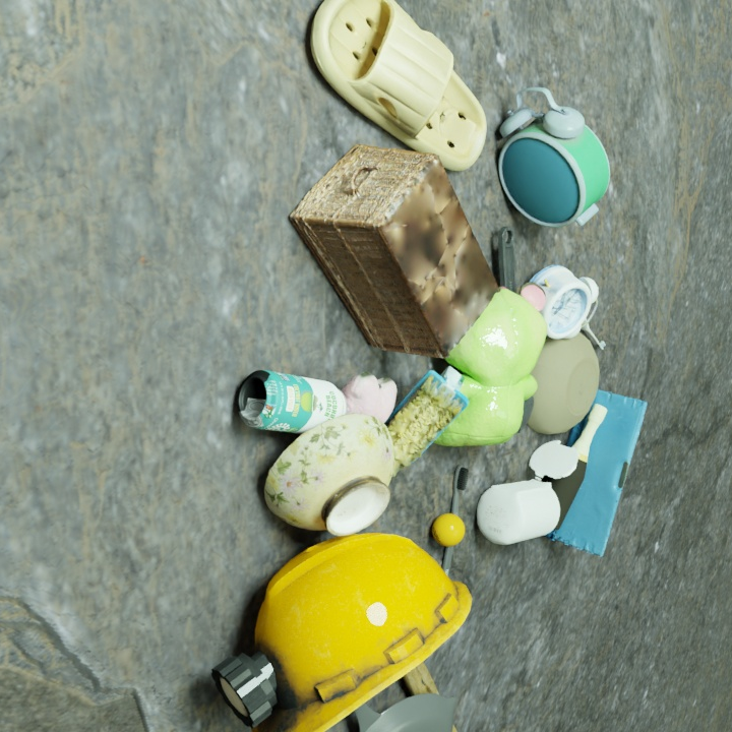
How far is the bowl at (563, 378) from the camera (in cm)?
128.1
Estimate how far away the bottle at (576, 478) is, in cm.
131.2
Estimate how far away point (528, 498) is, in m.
1.198
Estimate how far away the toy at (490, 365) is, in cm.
108.1
